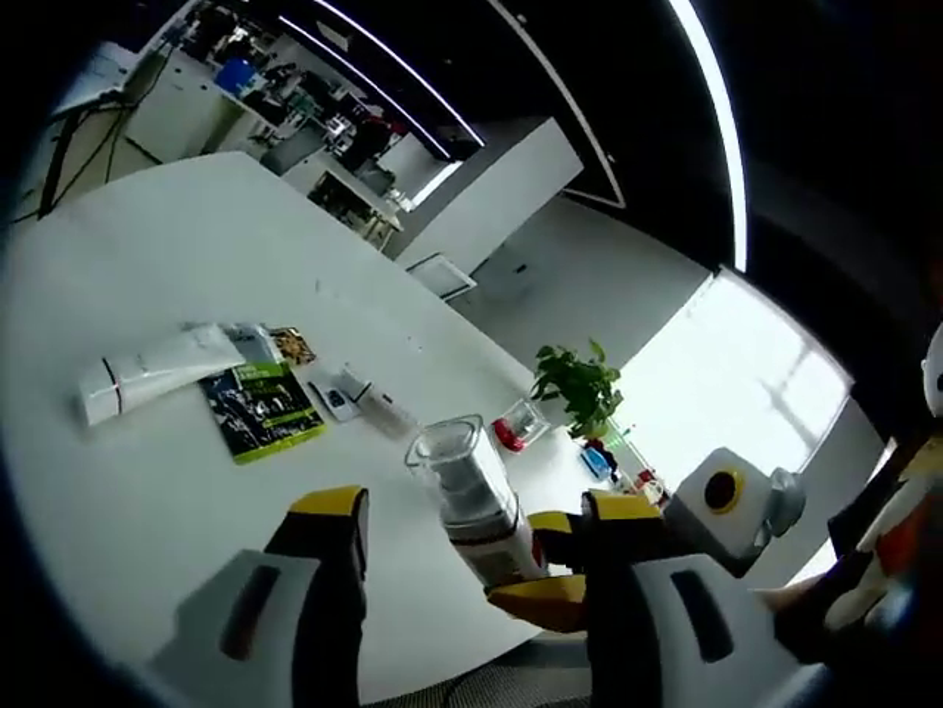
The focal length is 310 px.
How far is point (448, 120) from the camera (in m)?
4.736
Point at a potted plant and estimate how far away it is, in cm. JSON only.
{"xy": [581, 384], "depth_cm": 100.5}
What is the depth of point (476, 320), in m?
3.701
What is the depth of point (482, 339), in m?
1.375
